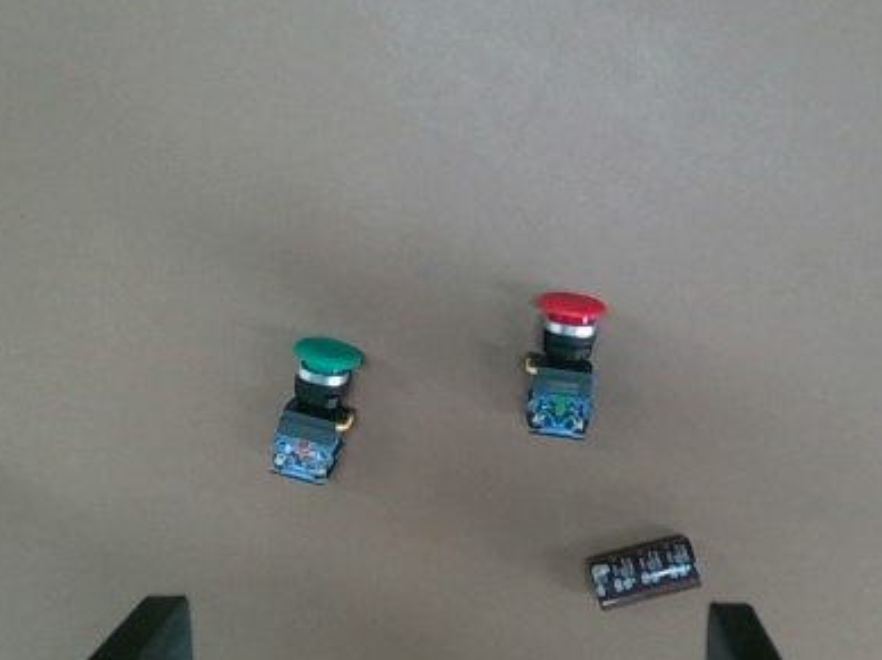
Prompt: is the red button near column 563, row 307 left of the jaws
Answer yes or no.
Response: no

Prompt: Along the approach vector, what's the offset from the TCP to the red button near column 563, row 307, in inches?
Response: Roughly 12.9 inches.

